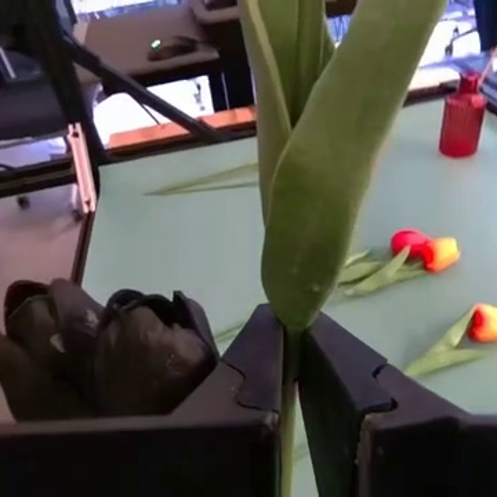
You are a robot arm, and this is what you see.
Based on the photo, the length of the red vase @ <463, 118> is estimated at 13.0cm.
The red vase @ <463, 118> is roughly 5.9cm across.
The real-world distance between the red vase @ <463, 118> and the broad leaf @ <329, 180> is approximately 69.9cm.
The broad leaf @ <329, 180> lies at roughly 8.1cm from the camera.
